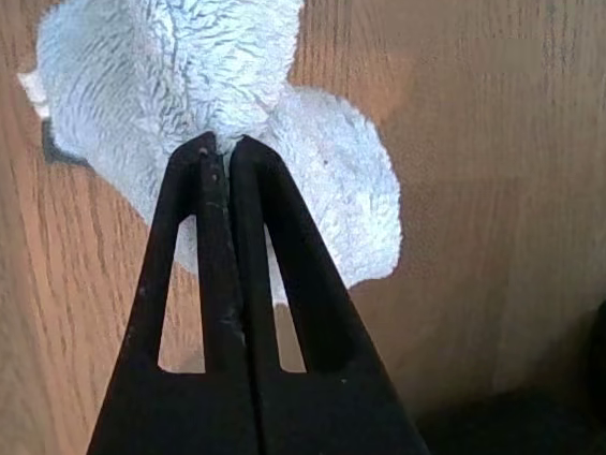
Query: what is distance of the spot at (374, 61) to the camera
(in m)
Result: About 0.466 m.
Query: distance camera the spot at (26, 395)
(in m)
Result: Roughly 0.544 m.
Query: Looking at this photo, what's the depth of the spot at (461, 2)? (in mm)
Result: Somewhere near 461 mm.
